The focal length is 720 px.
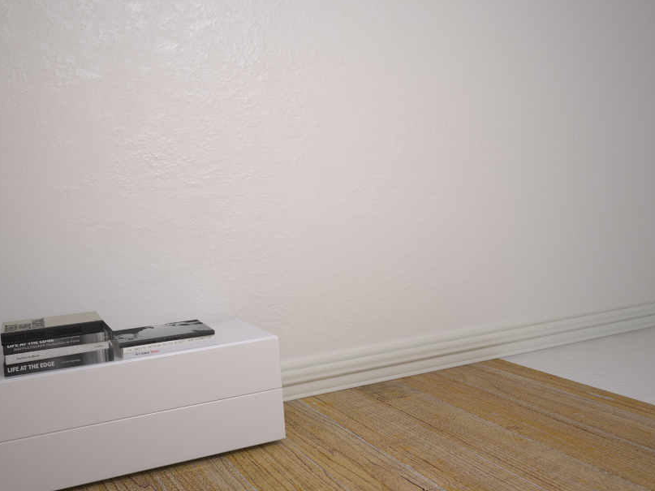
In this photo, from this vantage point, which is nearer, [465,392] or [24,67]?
[24,67]

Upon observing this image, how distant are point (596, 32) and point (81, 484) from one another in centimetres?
346

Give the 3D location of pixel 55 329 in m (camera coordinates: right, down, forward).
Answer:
(-0.92, 0.28, 2.42)

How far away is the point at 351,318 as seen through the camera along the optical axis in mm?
3451

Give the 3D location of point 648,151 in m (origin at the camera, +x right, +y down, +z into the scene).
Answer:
(1.89, -0.55, 4.24)

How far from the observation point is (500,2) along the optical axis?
3.73 m

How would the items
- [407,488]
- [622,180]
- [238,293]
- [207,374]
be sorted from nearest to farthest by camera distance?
[407,488], [207,374], [238,293], [622,180]

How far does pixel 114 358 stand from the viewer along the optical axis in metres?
2.54

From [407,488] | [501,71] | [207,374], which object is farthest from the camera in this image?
[501,71]

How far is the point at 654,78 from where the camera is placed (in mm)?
4235

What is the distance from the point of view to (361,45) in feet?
11.2

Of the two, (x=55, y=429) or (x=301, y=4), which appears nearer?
(x=55, y=429)

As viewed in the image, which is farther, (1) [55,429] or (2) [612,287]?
(2) [612,287]

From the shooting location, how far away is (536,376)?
135 inches

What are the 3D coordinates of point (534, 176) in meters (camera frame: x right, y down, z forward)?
(1.12, -0.37, 3.88)

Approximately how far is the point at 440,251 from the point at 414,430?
1.10 metres

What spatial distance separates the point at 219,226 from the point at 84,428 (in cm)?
106

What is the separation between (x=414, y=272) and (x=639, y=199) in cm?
159

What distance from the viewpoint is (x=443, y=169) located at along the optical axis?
363 centimetres

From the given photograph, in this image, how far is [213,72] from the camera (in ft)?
10.2

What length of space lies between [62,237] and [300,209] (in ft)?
3.43

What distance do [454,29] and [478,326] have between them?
1529 mm

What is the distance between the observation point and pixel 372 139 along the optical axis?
3.45m
